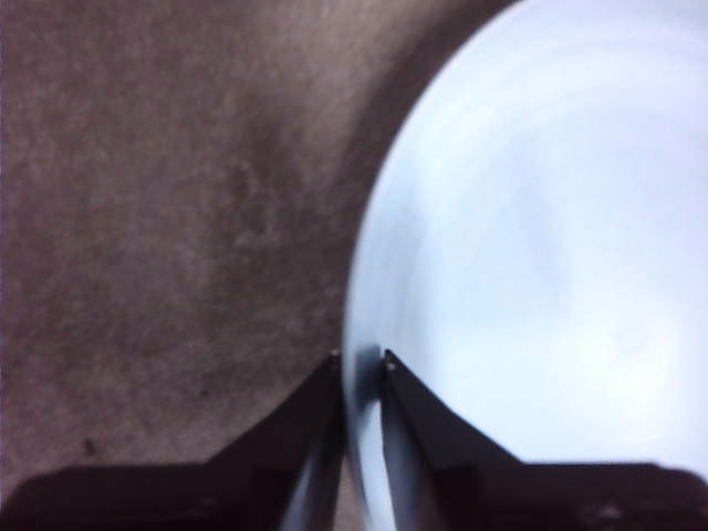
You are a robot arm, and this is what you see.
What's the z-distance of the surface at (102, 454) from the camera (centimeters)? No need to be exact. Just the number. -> 12
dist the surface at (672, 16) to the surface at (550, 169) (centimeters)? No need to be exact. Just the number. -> 5
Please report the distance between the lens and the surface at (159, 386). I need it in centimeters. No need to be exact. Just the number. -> 13
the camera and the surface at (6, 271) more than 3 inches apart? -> yes
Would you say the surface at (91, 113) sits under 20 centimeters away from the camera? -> yes
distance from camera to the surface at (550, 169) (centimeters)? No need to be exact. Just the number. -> 14
